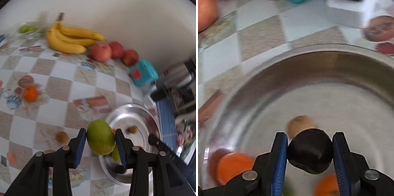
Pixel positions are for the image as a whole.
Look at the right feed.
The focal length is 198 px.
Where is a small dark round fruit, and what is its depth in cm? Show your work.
Position in the image: (310, 150)
Endpoints: (302, 170), (321, 129)
Size in the image = √((321 - 302)² + (170 - 129)²) = 45 px
True size ≈ 2.8 cm
Distance = focal length · true size / size in the image = 198 · 2.8 / 45 = 12.3 cm
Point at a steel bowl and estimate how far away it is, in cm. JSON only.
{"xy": [389, 72], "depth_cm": 16.4}
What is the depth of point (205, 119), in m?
0.228
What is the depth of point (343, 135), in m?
0.112
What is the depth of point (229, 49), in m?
0.263
